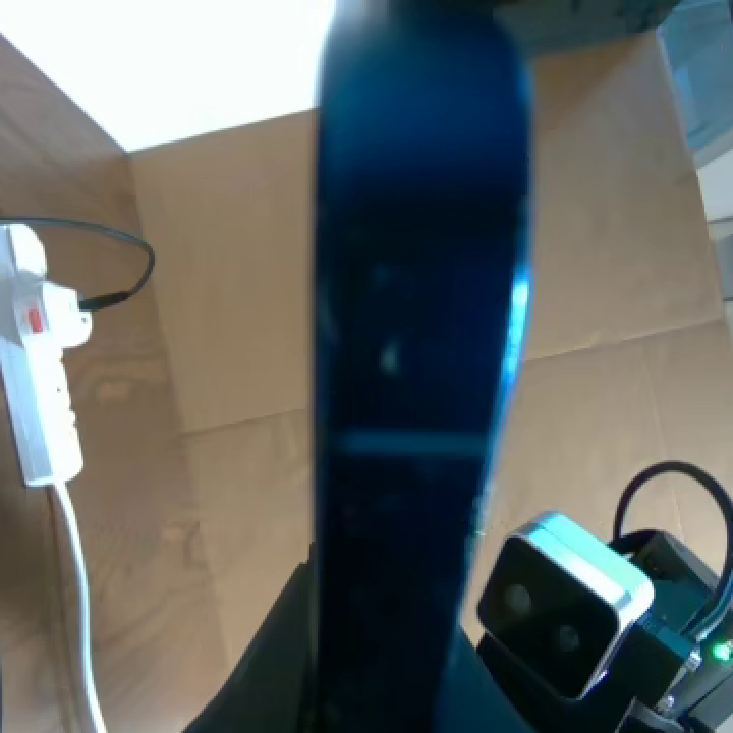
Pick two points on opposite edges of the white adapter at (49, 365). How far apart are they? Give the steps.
Actual size ≈ 20.1 cm
Opposite edges: (21, 225), (72, 476)
Size in the image = √((72 − 21)² + (476 − 225)²) = 256 px
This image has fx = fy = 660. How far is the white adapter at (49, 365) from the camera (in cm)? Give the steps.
Distance from the camera = focal length × actual size / size in the image = 660 × 20.1 / 256 = 51.8 cm
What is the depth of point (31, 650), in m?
0.466
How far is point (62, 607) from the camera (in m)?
0.517
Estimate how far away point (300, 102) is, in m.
0.911
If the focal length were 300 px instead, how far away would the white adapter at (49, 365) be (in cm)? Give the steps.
Distance from the camera = focal length × actual size / size in the image = 300 × 20.1 / 256 = 23.6 cm
